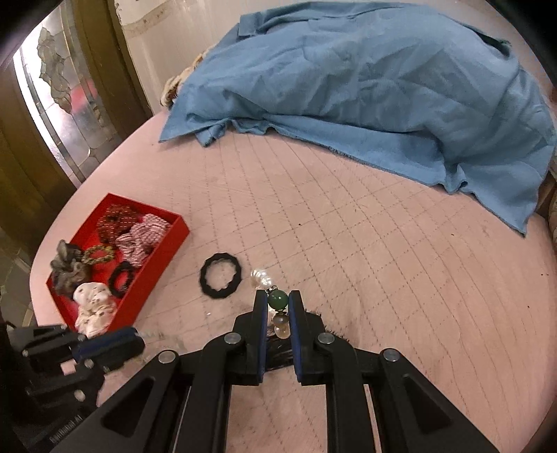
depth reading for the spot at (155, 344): 0.205m
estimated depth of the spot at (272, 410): 0.160m
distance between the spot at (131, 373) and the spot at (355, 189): 0.406m
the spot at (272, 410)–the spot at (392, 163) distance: 0.416m
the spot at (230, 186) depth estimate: 0.343m
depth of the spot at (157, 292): 0.246m
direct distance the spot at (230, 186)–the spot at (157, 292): 0.202m
